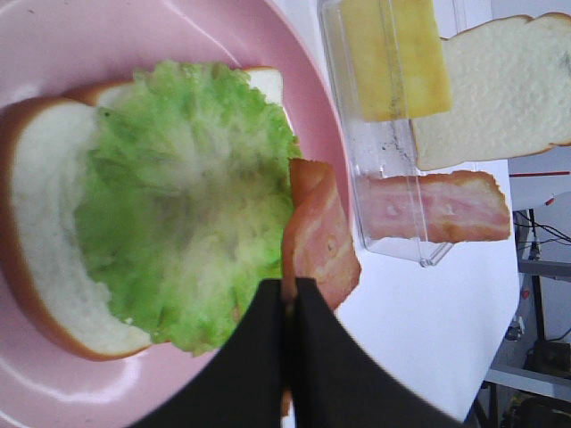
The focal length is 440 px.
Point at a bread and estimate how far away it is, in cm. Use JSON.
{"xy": [508, 64], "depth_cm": 32.3}
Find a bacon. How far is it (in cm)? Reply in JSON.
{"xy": [465, 209], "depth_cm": 25.8}
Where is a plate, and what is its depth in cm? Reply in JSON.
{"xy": [60, 45], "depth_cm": 15.6}
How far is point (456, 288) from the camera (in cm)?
46.8
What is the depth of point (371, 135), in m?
0.29
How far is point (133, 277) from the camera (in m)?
0.15
